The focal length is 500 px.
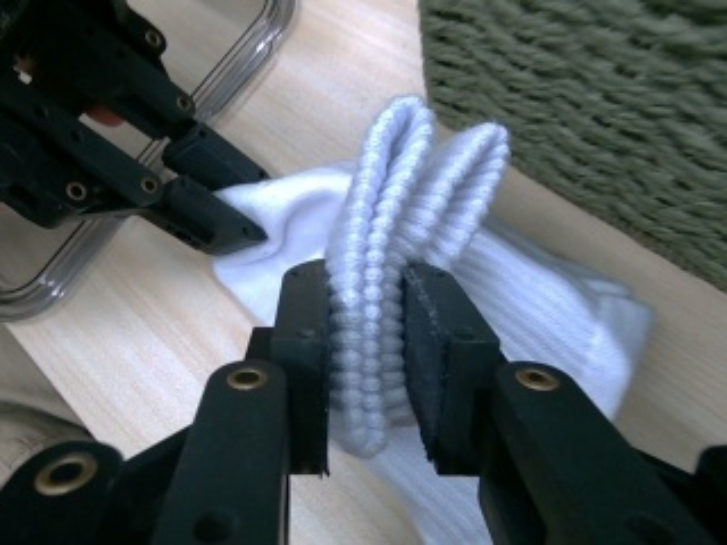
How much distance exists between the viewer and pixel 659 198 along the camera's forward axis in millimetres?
145

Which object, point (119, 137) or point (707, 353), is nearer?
point (707, 353)

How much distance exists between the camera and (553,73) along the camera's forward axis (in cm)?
13.3

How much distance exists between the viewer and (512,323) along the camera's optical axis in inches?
5.67

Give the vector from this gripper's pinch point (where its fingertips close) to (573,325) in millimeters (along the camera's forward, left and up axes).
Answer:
(26, -57, -8)

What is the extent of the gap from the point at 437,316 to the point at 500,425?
0.78 inches

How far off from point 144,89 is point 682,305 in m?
0.18

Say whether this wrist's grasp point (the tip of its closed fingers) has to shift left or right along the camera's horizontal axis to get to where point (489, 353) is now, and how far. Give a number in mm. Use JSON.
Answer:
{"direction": "right", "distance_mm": 19}

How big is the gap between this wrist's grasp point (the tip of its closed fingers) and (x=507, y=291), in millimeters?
54

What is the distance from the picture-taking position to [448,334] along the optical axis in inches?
3.01

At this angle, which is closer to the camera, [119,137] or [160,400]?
[160,400]

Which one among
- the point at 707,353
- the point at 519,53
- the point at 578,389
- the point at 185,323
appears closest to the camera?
the point at 578,389

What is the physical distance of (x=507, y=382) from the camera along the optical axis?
0.07m

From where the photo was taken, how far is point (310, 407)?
2.95 inches

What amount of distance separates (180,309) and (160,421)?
4.2 cm

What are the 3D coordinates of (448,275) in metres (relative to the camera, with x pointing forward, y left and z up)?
(0.098, -0.016, -0.001)

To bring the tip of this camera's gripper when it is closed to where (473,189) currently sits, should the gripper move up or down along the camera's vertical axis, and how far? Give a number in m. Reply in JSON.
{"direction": "up", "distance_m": 0.026}

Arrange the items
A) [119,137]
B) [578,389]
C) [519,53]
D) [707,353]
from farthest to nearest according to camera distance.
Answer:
[119,137] → [707,353] → [519,53] → [578,389]

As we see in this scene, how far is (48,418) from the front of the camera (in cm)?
22.8

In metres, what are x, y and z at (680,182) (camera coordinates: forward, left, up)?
(0.135, -0.082, 0.023)

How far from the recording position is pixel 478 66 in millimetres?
150

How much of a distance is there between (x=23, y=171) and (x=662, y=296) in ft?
0.62

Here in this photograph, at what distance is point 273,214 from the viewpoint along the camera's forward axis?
16.6 centimetres

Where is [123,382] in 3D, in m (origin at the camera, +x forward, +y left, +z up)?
(0.180, 0.091, -0.042)

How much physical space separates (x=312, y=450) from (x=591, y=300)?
101 mm

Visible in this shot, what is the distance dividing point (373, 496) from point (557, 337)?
0.08 metres

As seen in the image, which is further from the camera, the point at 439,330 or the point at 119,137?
the point at 119,137
